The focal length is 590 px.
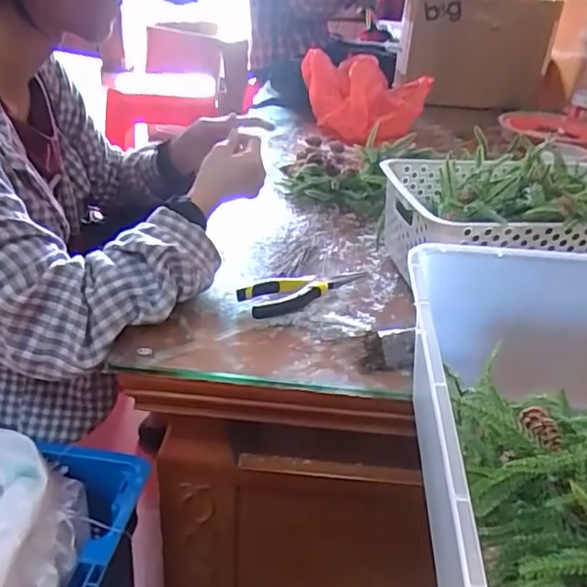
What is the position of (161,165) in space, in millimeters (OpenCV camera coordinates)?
(-202, -196, 901)

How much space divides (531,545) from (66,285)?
458 mm

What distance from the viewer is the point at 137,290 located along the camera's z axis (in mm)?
590

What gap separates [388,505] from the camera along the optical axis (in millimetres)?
652

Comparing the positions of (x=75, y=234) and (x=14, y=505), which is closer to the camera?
(x=14, y=505)

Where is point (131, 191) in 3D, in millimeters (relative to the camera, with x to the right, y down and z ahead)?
(-259, -162, 941)

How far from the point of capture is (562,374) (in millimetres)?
524

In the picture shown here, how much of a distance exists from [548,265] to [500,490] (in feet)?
0.624

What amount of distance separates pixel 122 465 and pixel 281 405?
0.307 metres

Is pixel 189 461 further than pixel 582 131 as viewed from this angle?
No

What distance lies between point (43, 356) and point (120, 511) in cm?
24.6

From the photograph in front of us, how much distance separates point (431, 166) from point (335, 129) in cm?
62.6

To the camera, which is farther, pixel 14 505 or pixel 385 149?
pixel 385 149

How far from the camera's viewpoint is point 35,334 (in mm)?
578

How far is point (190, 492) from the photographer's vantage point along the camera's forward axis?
2.177 ft

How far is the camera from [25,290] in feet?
1.860

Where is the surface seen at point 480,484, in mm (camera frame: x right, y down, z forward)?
(121, 123, 380)

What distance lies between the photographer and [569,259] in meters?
0.464

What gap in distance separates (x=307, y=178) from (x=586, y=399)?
22.46 inches

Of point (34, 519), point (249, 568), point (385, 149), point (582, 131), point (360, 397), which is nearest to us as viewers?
point (360, 397)

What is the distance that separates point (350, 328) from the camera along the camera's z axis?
0.617m

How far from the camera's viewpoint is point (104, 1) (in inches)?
27.10

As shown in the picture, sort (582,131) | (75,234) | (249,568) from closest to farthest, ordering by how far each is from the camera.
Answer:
(249,568) → (75,234) → (582,131)
